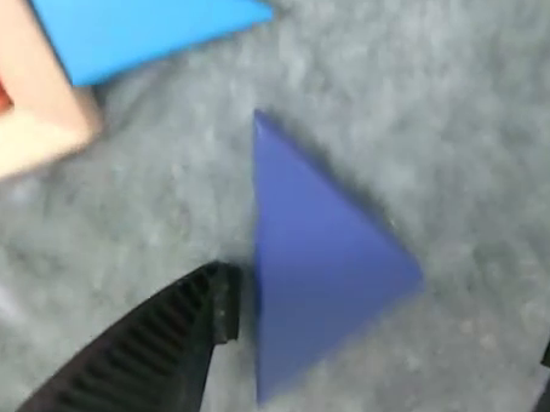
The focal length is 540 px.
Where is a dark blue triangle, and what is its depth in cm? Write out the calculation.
Location: (309, 253)
Edge pixels: (255, 256), (413, 256)
Size in the image = 413 - 255 = 158 px
True size: about 3.3 cm
Depth = focal length * true size / size in the image = 540 * 3.3 / 158 = 11.3 cm
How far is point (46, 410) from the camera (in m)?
0.080
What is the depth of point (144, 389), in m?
0.086
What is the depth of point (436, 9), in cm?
9.9
